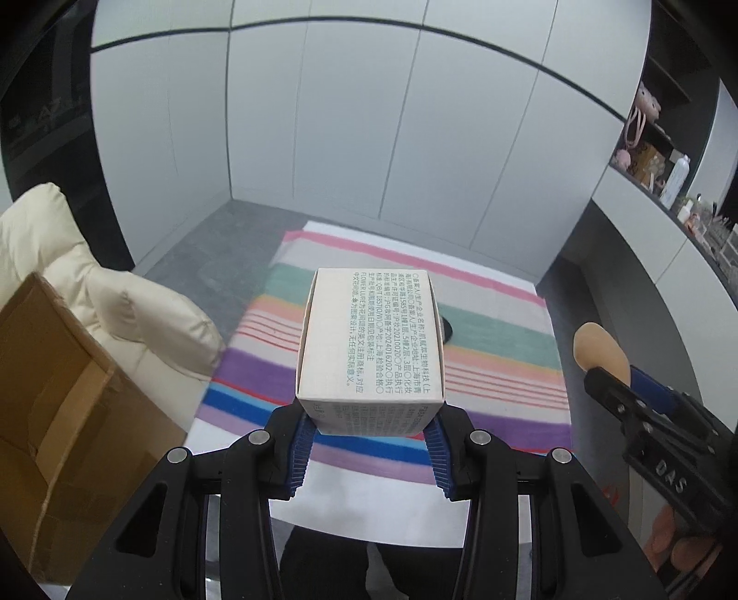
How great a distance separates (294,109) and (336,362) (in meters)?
1.354

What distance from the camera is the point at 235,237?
123.4 centimetres

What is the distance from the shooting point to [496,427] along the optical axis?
13.89 inches

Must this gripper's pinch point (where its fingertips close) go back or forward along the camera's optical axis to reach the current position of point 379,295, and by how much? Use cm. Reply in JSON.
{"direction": "back", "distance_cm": 3.1}

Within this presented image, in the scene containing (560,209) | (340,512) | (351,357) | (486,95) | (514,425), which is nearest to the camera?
(351,357)

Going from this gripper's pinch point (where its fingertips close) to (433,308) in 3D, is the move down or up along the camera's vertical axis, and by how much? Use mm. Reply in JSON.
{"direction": "up", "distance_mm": 36}

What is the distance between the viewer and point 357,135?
1.058m

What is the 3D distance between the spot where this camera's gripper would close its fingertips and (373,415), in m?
0.043

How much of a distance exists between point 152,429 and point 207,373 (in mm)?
166

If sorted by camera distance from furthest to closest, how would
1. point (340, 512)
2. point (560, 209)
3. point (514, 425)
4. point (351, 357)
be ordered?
point (560, 209), point (514, 425), point (340, 512), point (351, 357)

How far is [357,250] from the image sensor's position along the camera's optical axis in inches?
21.81

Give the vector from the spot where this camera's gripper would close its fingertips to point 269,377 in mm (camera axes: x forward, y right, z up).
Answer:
(224, -129, -53)

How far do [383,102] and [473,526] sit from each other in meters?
1.251

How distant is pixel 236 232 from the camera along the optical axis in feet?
4.142

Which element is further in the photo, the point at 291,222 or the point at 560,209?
the point at 291,222

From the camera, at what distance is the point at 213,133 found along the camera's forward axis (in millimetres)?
1063

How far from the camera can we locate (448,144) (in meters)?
0.982

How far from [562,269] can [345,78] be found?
170.7 centimetres

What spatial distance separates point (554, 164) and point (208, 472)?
1.335 meters

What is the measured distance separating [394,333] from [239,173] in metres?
1.629

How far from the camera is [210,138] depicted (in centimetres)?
105.9

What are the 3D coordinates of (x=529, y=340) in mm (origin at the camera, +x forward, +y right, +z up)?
(472, 308, -55)

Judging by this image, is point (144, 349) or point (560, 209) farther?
point (560, 209)

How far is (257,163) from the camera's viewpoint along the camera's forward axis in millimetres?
1263

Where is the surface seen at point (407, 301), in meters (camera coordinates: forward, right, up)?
(0.098, 0.014, 0.004)

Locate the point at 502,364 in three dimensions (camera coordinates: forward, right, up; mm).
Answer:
(429, 225, -87)

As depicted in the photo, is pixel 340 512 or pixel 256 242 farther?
pixel 256 242
